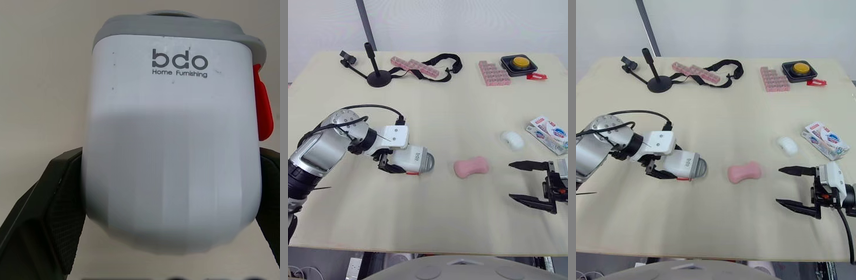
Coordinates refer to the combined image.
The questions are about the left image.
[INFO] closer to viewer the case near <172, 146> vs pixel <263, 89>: The case near <172, 146>
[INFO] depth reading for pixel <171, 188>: 6.7 cm
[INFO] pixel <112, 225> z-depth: 6.8 cm
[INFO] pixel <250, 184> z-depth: 6.9 cm
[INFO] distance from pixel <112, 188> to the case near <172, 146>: 2.2 cm
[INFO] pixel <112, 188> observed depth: 6.8 cm
